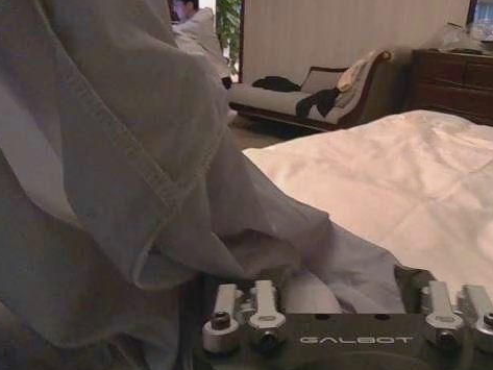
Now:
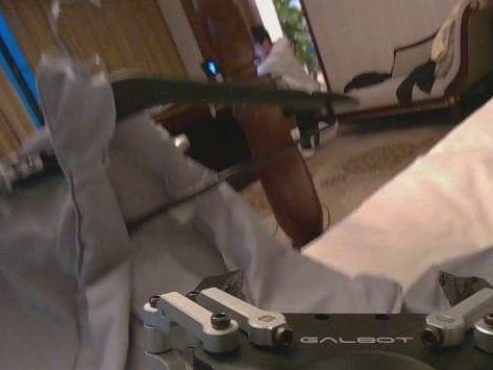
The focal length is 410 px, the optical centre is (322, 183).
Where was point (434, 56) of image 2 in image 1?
[339, 86]
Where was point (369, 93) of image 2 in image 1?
[273, 96]
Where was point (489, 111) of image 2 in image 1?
[334, 135]
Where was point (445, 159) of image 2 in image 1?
[267, 154]
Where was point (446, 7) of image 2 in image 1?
[367, 49]
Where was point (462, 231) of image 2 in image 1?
hidden
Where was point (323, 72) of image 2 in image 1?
[240, 60]
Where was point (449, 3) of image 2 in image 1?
[371, 47]
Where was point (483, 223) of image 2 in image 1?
hidden
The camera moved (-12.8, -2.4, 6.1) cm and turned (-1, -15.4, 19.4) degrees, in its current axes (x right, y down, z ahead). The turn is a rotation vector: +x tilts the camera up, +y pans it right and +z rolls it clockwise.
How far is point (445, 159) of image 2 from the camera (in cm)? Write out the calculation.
In image 1: (267, 154)
Lens distortion: small
Corrected for the turn = (267, 154) rotated by (1, 15.4, -19.4) degrees = (368, 148)
Shift in x = 368 - 445 = -77 px
Pixels from centre = 368 - 322 = 46 px
Depth = (focal length * move right - pixels from centre * move ahead) / shift = (410 * (-12.8) - 46 * 6.1) / (-77) = (-5248 - 280.6) / (-77) = -5528.6 / (-77) = 71.8 cm
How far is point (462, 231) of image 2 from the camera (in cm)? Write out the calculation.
In image 1: hidden, so can't triangulate
Depth ≈ 51.0 cm
